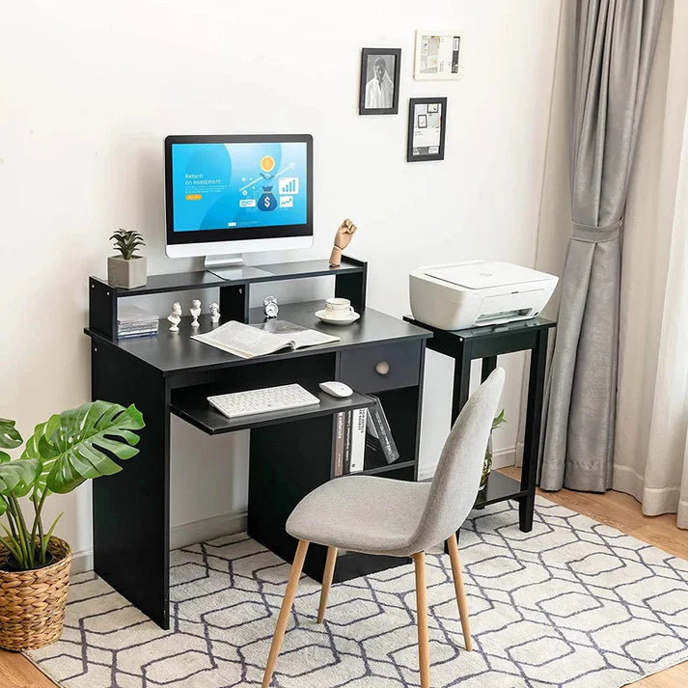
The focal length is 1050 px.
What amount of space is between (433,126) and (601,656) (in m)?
1.77

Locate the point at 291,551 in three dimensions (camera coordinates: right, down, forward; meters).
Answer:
(-0.16, 0.64, 3.22)

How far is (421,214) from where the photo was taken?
3621mm

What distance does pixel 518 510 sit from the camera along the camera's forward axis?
3.69 m

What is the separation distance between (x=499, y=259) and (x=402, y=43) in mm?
885

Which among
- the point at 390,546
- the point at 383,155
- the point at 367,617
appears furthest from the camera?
the point at 383,155

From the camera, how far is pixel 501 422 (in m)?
3.65

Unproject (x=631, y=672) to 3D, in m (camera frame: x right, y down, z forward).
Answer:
(0.75, 0.85, 2.73)

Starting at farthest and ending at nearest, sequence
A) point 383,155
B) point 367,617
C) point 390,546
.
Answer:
1. point 383,155
2. point 367,617
3. point 390,546

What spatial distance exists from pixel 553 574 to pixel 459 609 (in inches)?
22.8

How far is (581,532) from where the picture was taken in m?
3.56

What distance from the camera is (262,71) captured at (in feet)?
10.3

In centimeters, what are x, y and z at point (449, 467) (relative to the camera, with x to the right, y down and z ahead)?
(24, 28, 238)

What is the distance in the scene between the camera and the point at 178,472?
3283 mm

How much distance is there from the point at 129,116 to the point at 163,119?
0.10 metres

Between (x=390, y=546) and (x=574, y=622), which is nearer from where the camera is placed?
(x=390, y=546)

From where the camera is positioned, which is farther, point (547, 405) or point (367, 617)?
point (547, 405)

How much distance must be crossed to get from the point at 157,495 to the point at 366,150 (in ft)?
4.42

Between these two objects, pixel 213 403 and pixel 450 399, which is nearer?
pixel 213 403

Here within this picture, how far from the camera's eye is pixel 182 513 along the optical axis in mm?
3328

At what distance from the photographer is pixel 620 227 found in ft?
12.4

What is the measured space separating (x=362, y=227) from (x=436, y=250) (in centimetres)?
34

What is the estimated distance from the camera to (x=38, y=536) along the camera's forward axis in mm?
2904
